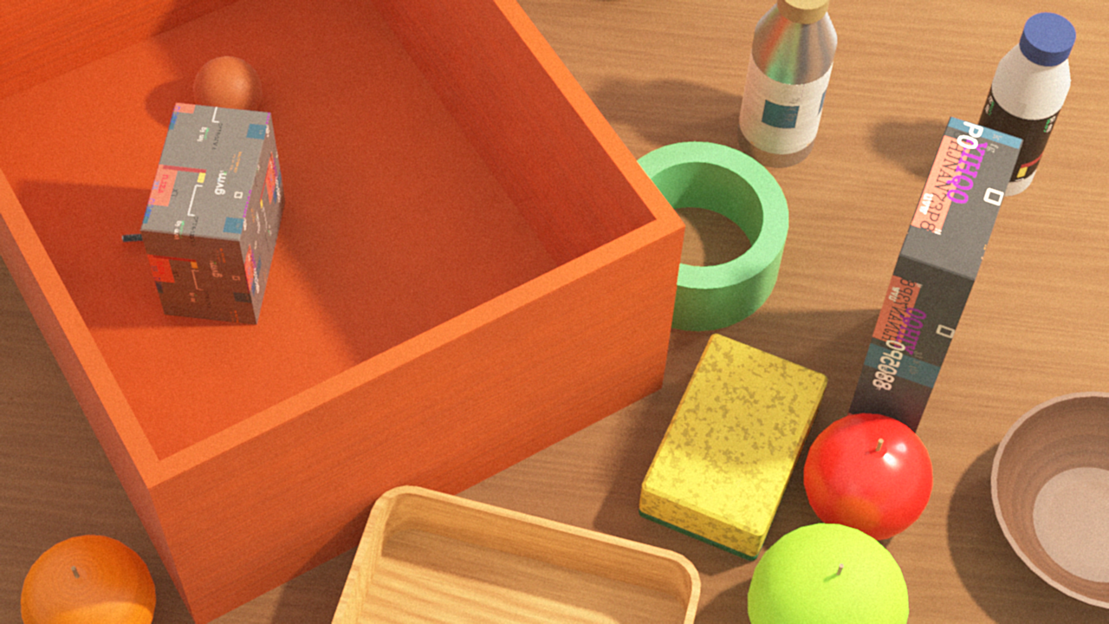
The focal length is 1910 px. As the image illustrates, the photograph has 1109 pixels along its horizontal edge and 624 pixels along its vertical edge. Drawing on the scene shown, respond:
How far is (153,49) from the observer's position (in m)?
1.245

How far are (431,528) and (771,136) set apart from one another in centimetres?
33.0

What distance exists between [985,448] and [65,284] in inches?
21.86

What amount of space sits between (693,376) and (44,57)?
467 mm

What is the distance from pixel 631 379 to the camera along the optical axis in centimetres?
109.0

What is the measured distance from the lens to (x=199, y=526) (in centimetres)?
95.0

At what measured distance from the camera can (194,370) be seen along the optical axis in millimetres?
1120

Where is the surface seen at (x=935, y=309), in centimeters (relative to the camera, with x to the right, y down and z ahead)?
(19.5, -0.1, 97.4)

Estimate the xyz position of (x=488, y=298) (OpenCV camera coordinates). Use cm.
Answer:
(-4.0, -0.8, 115.1)

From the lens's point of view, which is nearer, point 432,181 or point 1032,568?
point 1032,568

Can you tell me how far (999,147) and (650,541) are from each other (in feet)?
0.953

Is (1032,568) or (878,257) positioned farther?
(878,257)

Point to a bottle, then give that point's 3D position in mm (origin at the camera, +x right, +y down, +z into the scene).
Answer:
[1031,91], at (280, -129, 1119)

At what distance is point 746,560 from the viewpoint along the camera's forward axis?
3.501ft

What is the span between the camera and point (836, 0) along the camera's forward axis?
50.60 inches

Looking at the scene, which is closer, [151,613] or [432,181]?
[151,613]

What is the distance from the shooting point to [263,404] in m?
1.109

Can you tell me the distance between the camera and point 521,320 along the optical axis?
3.160 feet

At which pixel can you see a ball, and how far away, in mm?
(228, 85), 1181 mm
